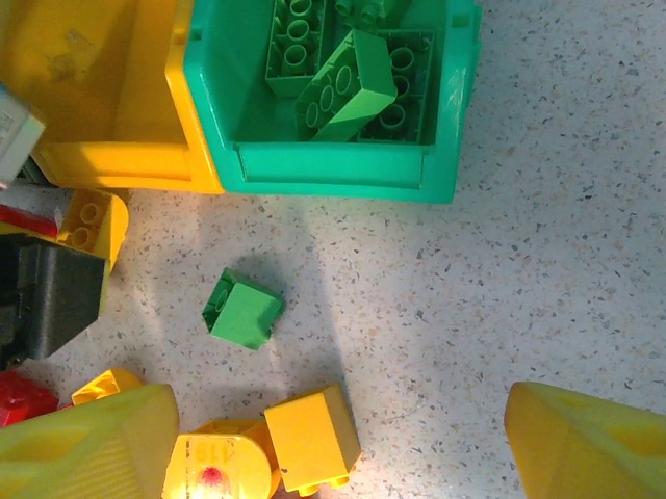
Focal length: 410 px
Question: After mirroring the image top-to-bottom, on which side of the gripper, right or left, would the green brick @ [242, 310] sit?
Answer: left

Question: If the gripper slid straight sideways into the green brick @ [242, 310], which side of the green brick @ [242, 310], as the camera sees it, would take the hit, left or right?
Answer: right

